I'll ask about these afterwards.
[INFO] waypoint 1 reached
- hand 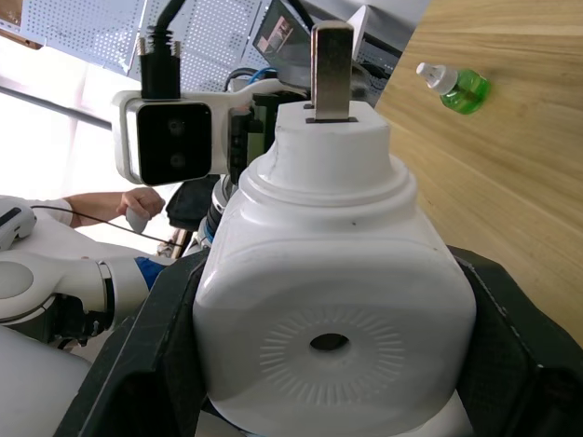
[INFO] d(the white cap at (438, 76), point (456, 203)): 142mm
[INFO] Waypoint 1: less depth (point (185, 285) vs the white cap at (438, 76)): Point (185, 285)
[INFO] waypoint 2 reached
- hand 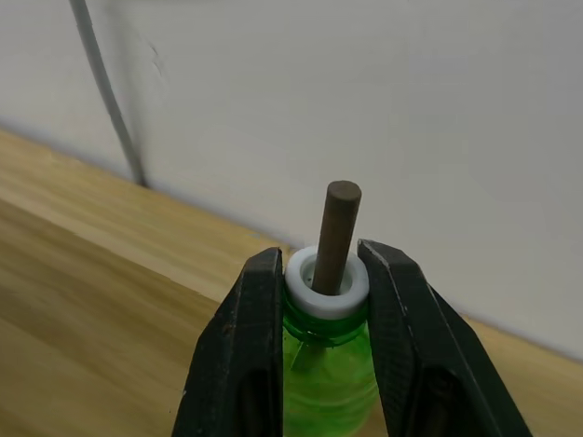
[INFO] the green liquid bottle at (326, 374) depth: 94mm
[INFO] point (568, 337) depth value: 185mm
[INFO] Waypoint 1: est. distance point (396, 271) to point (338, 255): 11mm
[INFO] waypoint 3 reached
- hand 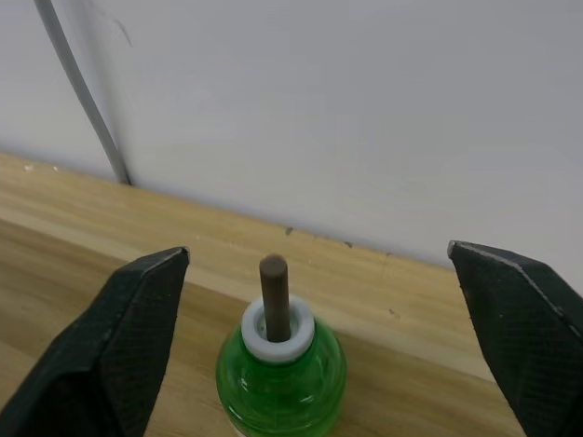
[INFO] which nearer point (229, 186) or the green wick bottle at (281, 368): The green wick bottle at (281, 368)
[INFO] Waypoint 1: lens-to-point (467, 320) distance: 68mm
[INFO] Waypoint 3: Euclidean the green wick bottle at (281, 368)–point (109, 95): 193mm
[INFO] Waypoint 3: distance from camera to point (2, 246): 204mm
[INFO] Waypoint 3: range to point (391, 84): 148mm
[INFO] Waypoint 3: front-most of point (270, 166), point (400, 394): Point (400, 394)
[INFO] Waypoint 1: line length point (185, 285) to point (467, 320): 55mm
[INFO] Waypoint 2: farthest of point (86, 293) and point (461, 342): Point (86, 293)
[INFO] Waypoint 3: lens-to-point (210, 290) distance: 180mm
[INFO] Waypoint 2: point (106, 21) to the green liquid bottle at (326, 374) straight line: 207mm
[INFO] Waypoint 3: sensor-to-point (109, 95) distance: 215mm
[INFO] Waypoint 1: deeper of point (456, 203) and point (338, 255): Point (456, 203)
